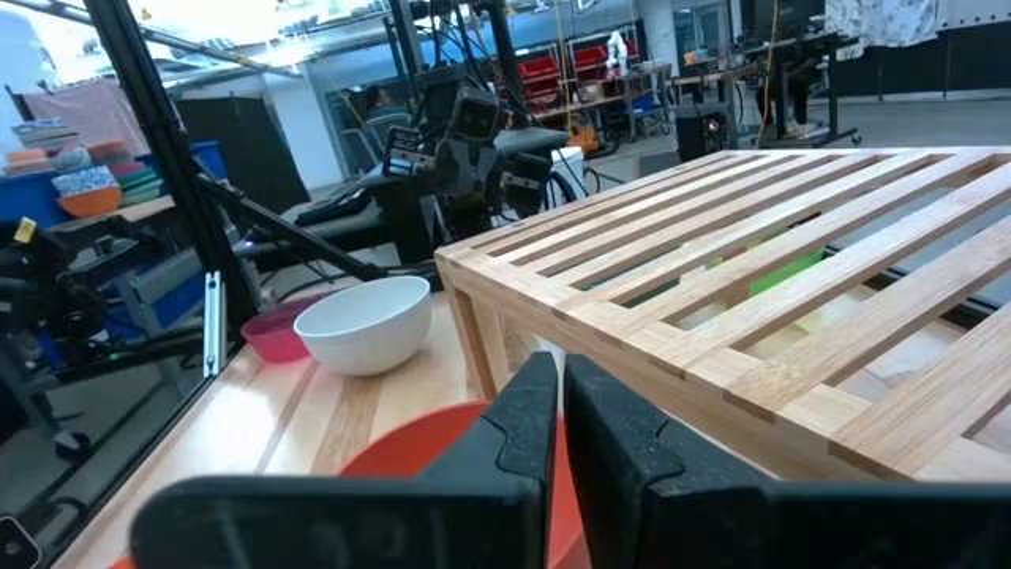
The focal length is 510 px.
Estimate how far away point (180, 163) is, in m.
0.681
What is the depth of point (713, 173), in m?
0.363
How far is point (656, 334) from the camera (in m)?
0.181
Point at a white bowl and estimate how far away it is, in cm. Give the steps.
Pixel: (364, 329)
Endpoints: (309, 349), (430, 308)
Size in pixels = sqrt((430 - 309)^2 + (349 - 308)^2) = 128 px
Actual size: about 13.4 cm
Distance from the camera = focal length * actual size / size in pixels = 510 * 13.4 / 128 = 53.4 cm
